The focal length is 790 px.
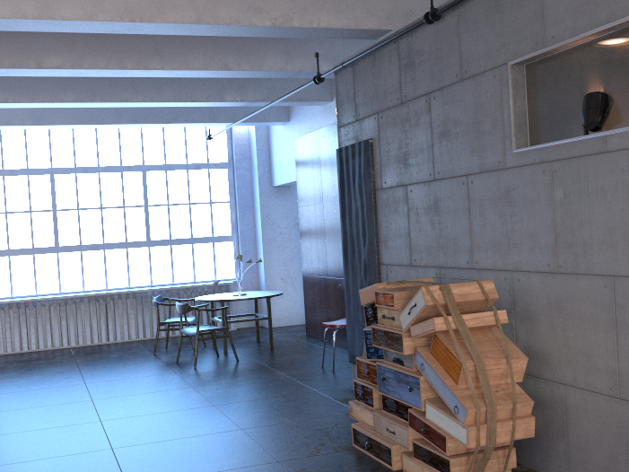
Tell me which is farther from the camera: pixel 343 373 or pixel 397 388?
pixel 343 373

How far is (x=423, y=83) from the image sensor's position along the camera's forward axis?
6422 millimetres

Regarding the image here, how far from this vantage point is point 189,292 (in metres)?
13.8

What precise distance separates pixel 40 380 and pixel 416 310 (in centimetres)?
660

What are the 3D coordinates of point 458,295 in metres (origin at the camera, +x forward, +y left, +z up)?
(5.02, -0.91, -0.38)

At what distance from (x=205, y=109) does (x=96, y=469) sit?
7.57 m

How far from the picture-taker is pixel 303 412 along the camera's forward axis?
739 cm

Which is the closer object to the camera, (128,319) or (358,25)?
(358,25)

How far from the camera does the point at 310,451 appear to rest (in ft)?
19.9

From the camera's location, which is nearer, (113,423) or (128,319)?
(113,423)

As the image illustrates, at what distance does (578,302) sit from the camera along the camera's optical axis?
15.6 feet

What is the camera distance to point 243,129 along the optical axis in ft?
47.2

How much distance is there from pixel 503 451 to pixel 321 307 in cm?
713

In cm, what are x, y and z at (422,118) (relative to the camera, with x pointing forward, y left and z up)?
(649, -88, 95)

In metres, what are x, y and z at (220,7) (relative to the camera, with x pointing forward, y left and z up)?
(6.71, 0.79, 1.92)

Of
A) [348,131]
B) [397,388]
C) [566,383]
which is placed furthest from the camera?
[348,131]

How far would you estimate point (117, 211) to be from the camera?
13.7m

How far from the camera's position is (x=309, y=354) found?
427 inches

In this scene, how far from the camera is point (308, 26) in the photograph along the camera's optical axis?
6978 mm

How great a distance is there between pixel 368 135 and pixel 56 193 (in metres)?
7.62

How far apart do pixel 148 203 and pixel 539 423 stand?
32.5 feet

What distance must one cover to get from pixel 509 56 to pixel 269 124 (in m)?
8.10

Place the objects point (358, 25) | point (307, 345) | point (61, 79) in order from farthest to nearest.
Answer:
point (307, 345) → point (61, 79) → point (358, 25)
